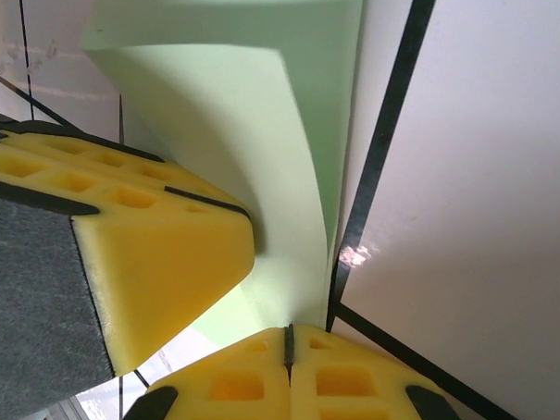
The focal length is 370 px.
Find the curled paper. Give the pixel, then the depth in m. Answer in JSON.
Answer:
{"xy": [227, 117], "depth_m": 0.092}

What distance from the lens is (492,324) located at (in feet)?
0.203

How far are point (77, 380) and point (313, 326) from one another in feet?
0.170

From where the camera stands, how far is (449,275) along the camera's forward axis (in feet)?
0.214

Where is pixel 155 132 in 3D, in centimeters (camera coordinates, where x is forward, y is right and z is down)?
(11.9, -4.0, -2.5)

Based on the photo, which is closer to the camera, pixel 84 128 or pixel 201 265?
pixel 201 265

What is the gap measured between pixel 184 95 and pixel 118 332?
0.064 metres

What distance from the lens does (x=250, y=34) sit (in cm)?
8.3

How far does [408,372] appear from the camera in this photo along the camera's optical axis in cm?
6.6

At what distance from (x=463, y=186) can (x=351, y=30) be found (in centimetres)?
3.5

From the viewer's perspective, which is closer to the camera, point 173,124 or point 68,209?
point 68,209

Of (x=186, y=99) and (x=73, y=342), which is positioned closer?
(x=73, y=342)

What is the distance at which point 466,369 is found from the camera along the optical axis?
0.067 meters

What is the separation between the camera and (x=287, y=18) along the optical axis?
0.076 metres

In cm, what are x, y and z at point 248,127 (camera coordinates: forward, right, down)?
(8.8, -0.8, -2.0)

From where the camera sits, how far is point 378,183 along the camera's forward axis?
71 mm

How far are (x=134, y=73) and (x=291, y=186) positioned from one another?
0.071 m

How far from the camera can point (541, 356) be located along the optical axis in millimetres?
58
